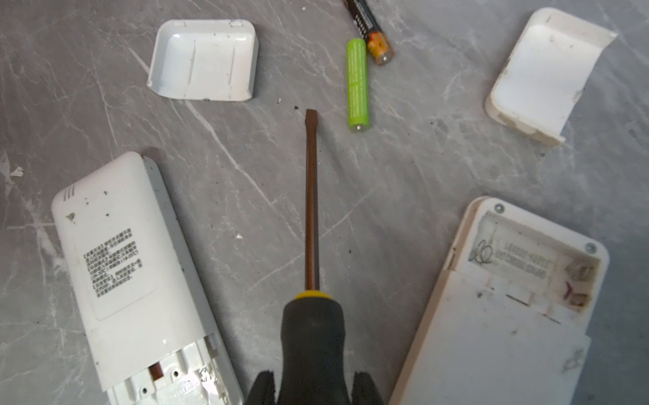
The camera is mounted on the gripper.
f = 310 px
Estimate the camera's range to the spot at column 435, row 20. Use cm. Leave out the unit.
16.9

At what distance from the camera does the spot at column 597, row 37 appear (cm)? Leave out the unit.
15.3

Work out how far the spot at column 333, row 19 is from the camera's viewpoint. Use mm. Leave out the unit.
174

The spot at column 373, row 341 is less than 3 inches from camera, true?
No.

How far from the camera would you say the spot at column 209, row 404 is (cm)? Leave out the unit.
13.9

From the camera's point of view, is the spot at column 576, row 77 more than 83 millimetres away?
Yes.

